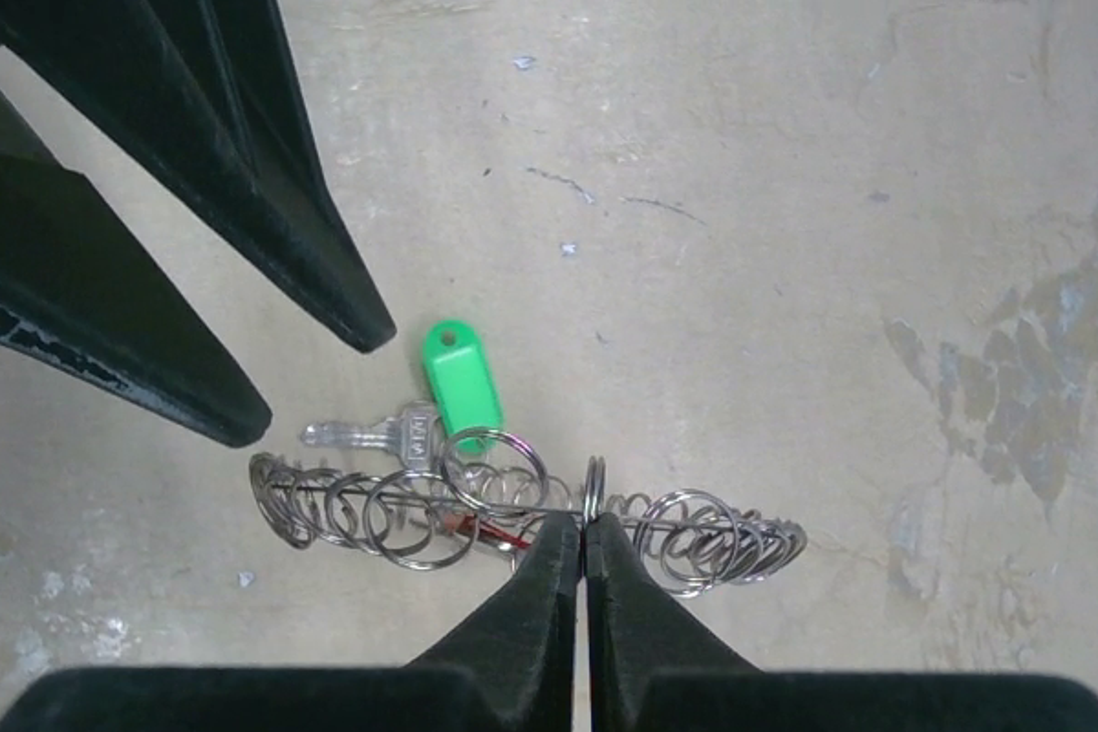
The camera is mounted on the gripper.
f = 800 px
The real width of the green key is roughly twenty-two millimetres.
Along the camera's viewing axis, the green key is two hundred eighty millimetres out.
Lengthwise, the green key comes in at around thirty-nine millimetres.
